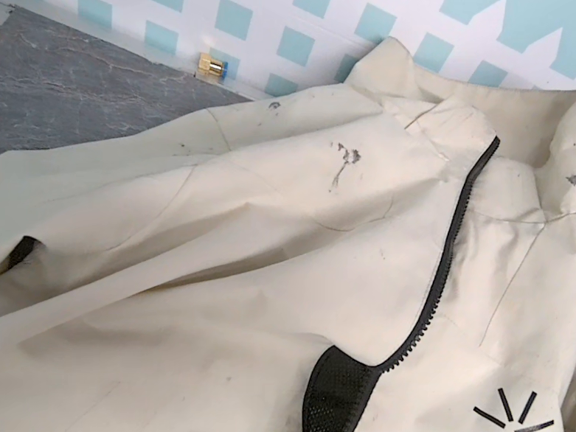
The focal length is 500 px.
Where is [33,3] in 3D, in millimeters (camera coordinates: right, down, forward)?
(-225, -177, 493)

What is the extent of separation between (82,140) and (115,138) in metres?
0.02

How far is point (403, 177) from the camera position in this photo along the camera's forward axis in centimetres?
35.4

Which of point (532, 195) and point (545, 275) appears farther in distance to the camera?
point (532, 195)

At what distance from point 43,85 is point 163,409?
0.28 metres

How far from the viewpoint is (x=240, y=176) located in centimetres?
28.8

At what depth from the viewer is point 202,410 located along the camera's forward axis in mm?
272

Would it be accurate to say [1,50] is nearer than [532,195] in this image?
No

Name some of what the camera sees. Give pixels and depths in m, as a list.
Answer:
- small brass fitting [212, 65]: 0.504 m
- black zipper [432, 287]: 0.279 m

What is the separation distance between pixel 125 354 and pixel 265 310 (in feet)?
0.23

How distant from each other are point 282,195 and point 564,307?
197 mm

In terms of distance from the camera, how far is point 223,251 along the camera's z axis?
0.26 metres

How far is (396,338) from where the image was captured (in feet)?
0.86

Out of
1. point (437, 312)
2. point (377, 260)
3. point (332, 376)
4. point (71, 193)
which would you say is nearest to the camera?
point (71, 193)

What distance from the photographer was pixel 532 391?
28.8cm

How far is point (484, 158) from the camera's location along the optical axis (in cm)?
39.0

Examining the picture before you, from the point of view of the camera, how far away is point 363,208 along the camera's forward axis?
33.4 centimetres

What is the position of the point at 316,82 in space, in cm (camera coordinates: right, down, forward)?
(3.2, -12.4, 50.9)
